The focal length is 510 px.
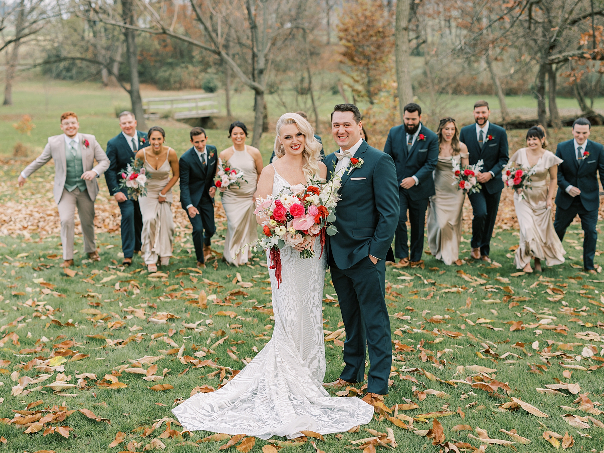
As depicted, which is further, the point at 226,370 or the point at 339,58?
the point at 339,58

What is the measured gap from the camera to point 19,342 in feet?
19.8

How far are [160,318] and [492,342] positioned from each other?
4.22 metres

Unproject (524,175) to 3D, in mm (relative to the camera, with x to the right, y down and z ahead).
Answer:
(3744, -853, 8527)

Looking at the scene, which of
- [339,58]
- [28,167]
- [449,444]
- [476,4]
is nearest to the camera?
[449,444]

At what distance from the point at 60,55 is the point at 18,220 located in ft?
86.2

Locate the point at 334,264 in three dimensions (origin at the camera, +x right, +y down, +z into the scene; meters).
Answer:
(0.31, 0.35, 4.72)

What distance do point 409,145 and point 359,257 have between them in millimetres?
4942

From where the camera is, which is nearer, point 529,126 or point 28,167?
point 28,167

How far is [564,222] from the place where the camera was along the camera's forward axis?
29.4ft

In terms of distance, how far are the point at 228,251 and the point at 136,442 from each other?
544 centimetres

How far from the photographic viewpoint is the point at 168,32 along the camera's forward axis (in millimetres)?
14985

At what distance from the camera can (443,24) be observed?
32317 millimetres

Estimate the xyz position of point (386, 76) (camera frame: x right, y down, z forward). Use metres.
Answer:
(4.06, -7.19, 24.45)

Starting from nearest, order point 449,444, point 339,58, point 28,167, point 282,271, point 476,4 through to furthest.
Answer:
point 449,444 → point 282,271 → point 28,167 → point 476,4 → point 339,58

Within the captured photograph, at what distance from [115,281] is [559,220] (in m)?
7.74

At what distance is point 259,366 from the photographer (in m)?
4.76

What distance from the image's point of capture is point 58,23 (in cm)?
2625

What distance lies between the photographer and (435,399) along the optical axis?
15.3 feet

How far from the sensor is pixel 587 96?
35757 mm

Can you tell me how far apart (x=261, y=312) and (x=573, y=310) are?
428 centimetres

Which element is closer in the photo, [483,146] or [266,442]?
[266,442]

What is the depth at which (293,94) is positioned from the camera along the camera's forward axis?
83.7ft
